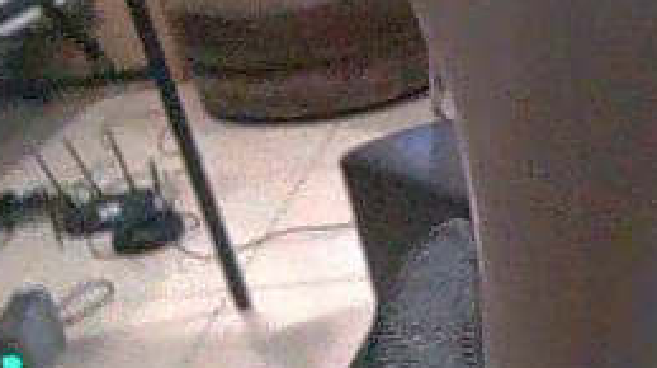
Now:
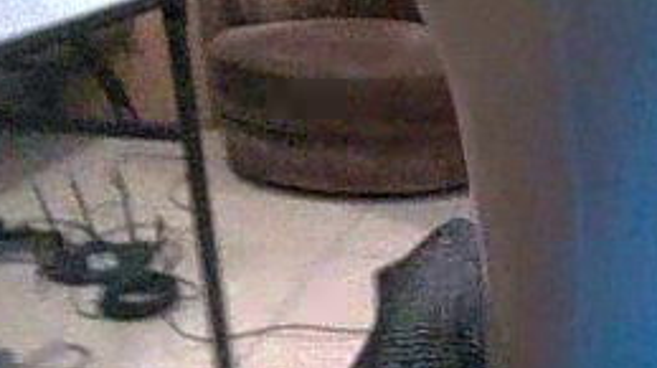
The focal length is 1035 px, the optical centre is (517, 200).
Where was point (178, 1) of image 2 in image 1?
out of view
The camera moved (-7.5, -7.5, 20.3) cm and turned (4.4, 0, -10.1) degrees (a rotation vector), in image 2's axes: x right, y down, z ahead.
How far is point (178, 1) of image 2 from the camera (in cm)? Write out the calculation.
In image 1: out of view, so can't triangulate
Estimated depth ≈ 116.8 cm
